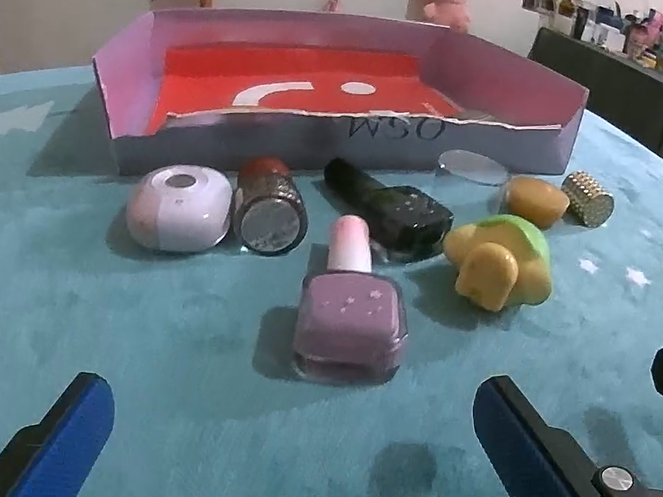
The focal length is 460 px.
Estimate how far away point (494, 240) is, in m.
0.162
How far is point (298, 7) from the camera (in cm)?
124.0
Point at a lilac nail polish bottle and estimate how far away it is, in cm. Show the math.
Location: (349, 320)
Edge pixels: (302, 289), (403, 306)
Size in the image = √((403 − 302)² + (306 − 289)²) = 102 px
Physical size ≈ 3.3 cm
Depth = focal length × physical size / size in the image = 460 × 3.3 / 102 = 14.9 cm
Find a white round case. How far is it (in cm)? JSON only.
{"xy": [180, 209], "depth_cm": 17.9}
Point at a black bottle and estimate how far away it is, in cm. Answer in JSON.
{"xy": [388, 208], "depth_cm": 19.4}
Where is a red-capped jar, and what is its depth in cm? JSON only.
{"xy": [269, 208], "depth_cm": 18.3}
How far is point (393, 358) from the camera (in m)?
0.138
